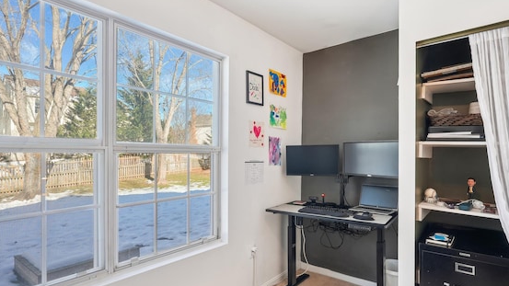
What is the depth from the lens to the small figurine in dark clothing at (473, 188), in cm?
229.1
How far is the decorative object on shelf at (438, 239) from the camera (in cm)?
203.1
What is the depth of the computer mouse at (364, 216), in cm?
239.8
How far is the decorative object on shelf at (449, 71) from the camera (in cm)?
207.2
